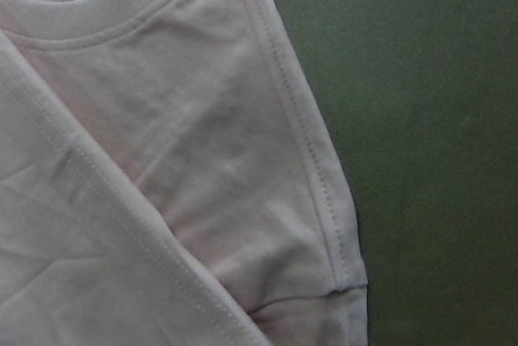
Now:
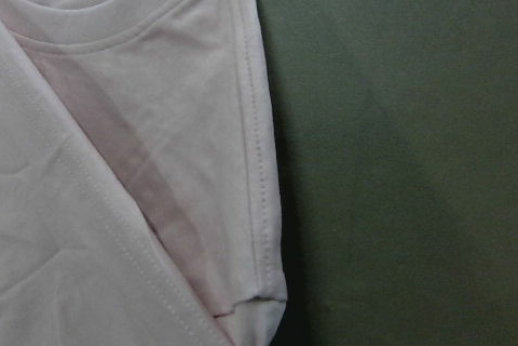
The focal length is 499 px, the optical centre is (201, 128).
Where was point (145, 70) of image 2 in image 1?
[144, 66]
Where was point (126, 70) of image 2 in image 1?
[124, 66]
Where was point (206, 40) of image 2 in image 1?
[215, 32]
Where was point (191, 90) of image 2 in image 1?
[195, 85]
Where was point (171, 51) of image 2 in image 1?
[172, 44]
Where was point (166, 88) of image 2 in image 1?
[168, 84]
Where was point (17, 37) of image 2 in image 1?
[7, 34]
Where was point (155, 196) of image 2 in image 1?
[159, 202]
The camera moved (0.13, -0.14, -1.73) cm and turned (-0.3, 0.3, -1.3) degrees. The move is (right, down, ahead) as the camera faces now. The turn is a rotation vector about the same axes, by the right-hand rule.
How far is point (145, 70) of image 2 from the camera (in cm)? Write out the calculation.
In image 1: (144, 66)
Lens distortion: small
With the camera's turn undone = (144, 66) rotated by (0.3, -0.3, 1.3) degrees = (143, 62)
Shift in y = 62 - 70 = -8 px, too small to triangulate
Estimated depth ~ 21.4 cm
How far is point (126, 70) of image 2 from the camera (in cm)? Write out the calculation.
In image 1: (124, 66)
Lens distortion: small
With the camera's turn undone = (124, 66) rotated by (0.3, -0.3, 1.3) degrees = (123, 62)
Shift in y = 62 - 70 = -8 px, too small to triangulate
Estimated depth ~ 21.6 cm
